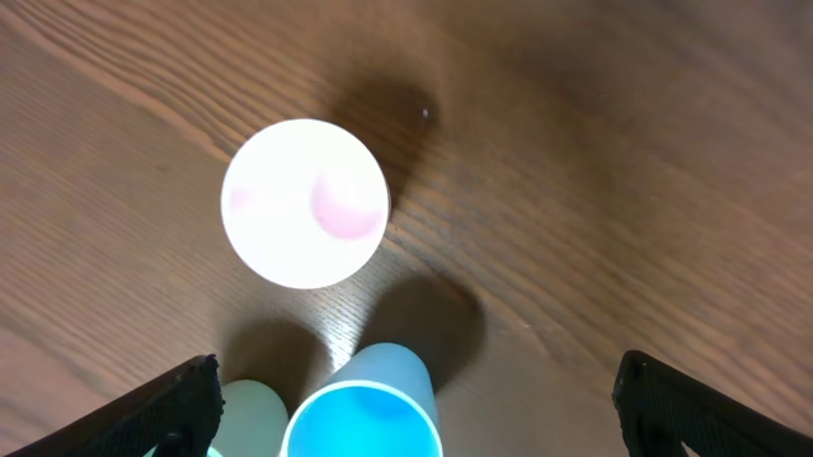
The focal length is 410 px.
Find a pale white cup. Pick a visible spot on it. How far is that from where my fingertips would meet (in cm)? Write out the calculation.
Where the fingertips would meet: pixel (405, 375), depth ≈ 9.5 cm
Pale white cup: pixel (306, 194), depth ≈ 25.5 cm
Ahead = object depth − fingertip depth = 25.5 − 9.5 = 16.0 cm
Right of the fingertips ≈ -6.2 cm
Down from the fingertips ≈ -5.5 cm
Total distance = √(ahead² + right² + down²) = √(16.0² + (-6.2)² + (-5.5)²) = 18.0 cm
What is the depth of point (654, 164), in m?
0.252
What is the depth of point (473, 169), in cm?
26.2
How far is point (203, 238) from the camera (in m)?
0.282
